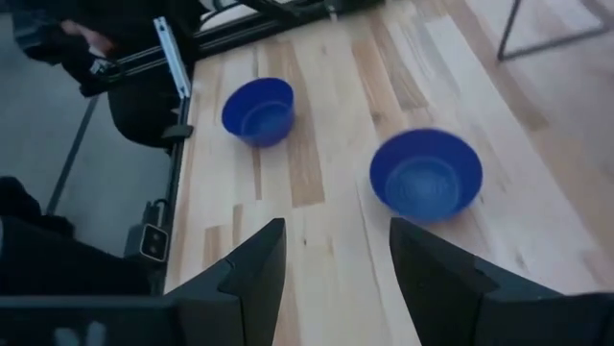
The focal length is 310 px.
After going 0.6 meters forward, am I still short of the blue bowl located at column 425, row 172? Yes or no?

No.

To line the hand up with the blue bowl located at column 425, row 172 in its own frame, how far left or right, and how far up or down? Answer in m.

0.134 meters right, then 0.077 meters down.

